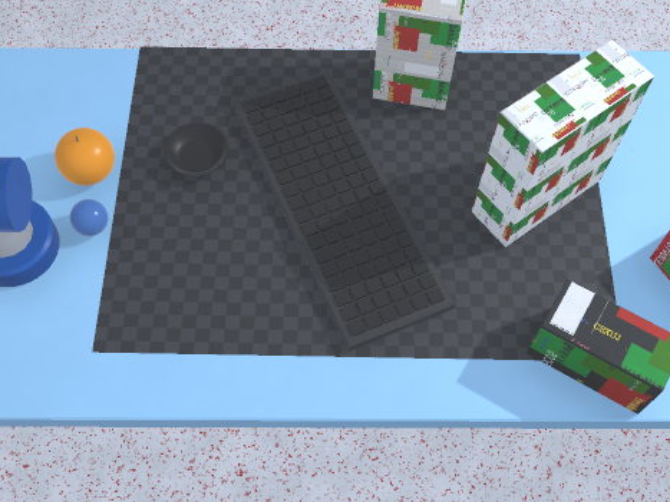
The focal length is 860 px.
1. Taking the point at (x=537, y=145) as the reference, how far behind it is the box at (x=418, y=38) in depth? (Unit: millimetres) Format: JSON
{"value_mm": 156}
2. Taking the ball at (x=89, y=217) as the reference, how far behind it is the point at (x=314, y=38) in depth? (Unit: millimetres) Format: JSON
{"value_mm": 1287}
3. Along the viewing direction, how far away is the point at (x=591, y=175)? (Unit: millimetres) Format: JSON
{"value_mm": 997}
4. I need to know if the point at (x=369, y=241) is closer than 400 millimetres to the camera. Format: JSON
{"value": false}
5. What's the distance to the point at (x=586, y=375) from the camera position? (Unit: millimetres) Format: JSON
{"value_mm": 894}
